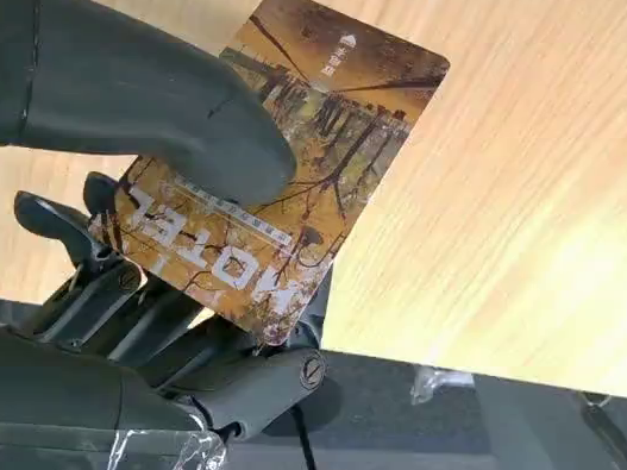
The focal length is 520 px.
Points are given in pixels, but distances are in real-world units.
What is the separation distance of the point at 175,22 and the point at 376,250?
5.36 inches

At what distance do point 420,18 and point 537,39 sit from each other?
0.172 feet

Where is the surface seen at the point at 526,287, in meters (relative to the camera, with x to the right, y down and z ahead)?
(0.121, 0.030, 0.299)

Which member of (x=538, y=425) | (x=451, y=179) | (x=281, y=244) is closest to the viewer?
(x=281, y=244)

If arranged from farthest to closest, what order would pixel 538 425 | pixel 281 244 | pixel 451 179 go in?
pixel 538 425 > pixel 451 179 > pixel 281 244

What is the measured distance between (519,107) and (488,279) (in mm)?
100

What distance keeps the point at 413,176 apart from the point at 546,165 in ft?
0.224

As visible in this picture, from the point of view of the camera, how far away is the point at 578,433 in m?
1.213

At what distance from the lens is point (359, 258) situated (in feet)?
0.830

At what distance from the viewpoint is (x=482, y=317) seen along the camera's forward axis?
0.306 meters

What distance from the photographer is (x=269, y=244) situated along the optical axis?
0.120 meters

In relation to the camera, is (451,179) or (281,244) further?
(451,179)

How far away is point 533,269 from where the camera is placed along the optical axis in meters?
0.292

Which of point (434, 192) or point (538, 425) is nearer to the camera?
point (434, 192)

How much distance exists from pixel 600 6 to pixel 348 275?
0.152 metres

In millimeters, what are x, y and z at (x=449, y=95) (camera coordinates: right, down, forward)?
(54, -55, 211)

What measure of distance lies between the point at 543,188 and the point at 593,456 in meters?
1.168

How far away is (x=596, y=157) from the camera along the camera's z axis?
25.5 centimetres

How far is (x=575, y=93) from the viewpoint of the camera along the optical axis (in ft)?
0.751

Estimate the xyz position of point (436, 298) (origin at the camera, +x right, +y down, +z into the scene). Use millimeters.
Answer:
(66, 35, 284)

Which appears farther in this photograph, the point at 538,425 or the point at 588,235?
the point at 538,425

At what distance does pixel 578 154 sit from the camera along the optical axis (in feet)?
0.820

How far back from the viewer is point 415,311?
0.940 ft
